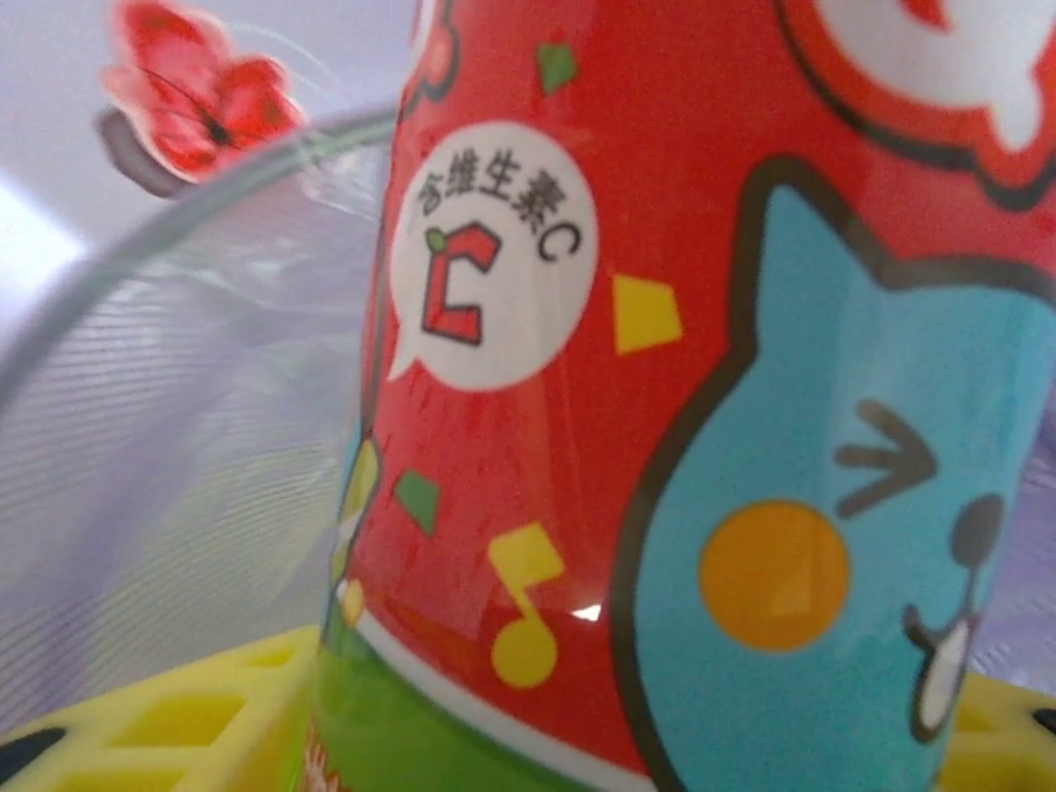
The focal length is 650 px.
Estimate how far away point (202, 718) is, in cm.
7.2
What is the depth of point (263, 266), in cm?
18.0
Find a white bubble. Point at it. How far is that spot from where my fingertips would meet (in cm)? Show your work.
Where the fingertips would meet: at (544, 648), depth: about 9.3 cm
White bubble: at (492, 271), depth: about 5.6 cm
Ahead = object depth - fingertip depth = 5.6 - 9.3 = -3.7 cm
Right of the fingertips: about -0.5 cm
Down from the fingertips: about -4.7 cm
Distance = sqrt(ahead^2 + right^2 + down^2) = sqrt((-3.7)^2 + (-0.5)^2 + (-4.7)^2) = 6.0 cm
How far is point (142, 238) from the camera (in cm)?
15.9
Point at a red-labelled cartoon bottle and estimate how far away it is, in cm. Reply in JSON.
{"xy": [710, 350], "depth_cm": 5.1}
